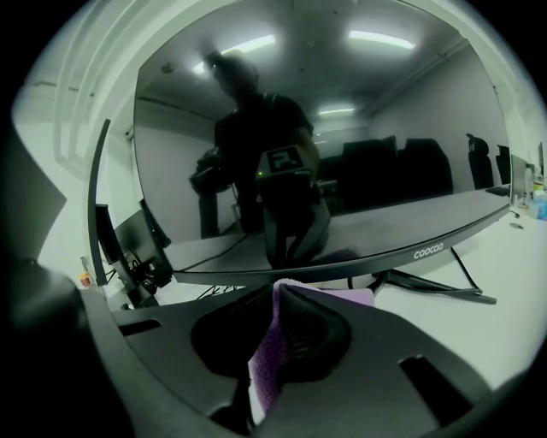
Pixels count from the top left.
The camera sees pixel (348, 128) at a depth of 98 mm.
